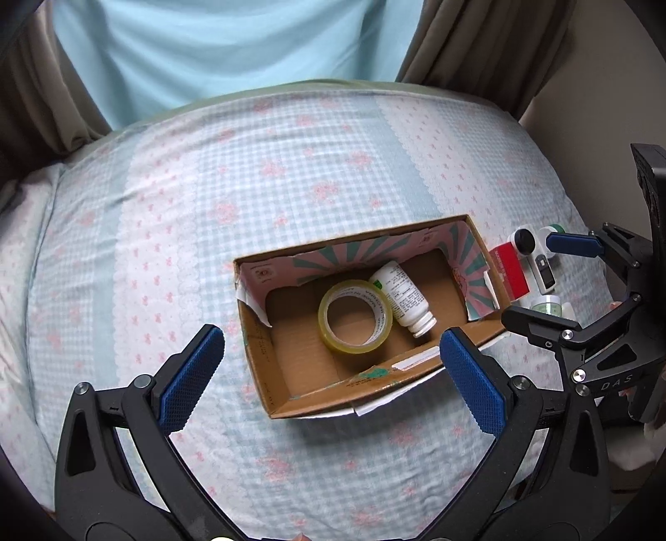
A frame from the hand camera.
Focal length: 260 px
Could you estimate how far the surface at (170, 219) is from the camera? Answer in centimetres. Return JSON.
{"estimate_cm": 38.5}
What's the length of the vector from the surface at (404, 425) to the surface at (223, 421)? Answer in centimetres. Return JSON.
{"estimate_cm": 24.8}
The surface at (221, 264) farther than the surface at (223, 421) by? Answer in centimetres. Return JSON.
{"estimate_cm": 9.6}
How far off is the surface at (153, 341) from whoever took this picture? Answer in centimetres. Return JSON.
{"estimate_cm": 29.9}
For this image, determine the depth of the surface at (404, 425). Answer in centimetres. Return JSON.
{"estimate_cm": 28.9}
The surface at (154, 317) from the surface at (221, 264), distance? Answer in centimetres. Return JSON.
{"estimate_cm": 14.2}
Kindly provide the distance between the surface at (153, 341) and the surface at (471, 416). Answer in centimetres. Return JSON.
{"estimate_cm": 49.9}
